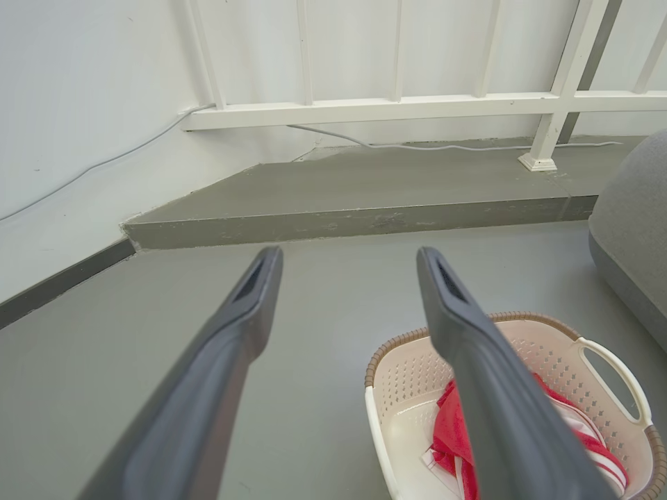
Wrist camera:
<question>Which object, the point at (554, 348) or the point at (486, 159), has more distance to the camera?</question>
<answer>the point at (486, 159)</answer>
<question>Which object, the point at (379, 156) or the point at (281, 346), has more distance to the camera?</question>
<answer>the point at (379, 156)</answer>
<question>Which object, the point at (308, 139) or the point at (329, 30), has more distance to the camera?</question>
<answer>the point at (308, 139)</answer>
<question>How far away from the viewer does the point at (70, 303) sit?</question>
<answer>roughly 67 cm</answer>
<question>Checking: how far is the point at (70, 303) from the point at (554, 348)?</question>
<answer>roughly 85 cm</answer>
